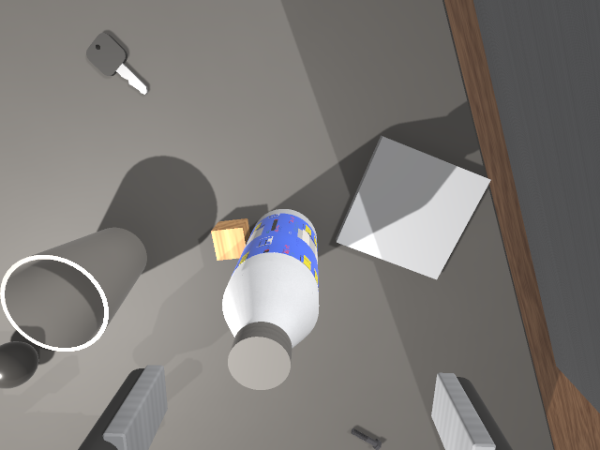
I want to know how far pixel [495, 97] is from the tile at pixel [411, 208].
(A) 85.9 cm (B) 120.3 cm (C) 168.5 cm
A
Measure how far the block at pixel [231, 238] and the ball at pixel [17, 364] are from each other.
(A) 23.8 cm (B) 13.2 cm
A
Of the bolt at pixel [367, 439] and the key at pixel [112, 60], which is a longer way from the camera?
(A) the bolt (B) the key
A
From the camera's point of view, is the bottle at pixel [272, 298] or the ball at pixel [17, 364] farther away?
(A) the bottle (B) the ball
B
